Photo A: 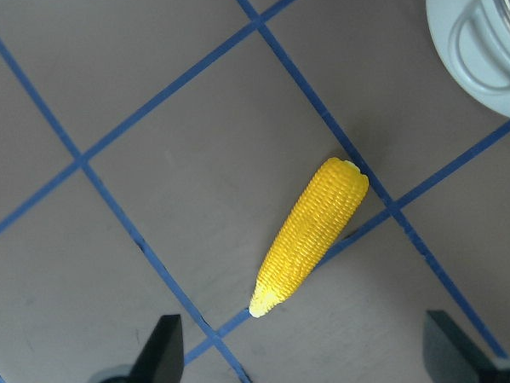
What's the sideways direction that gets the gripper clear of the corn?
left
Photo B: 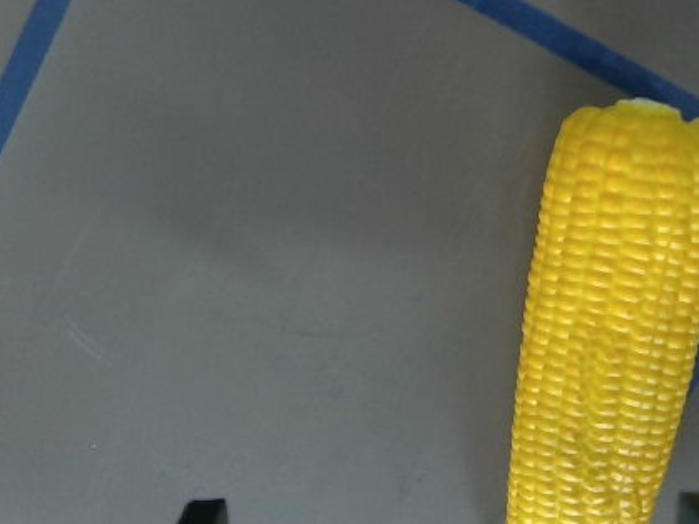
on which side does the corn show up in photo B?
right
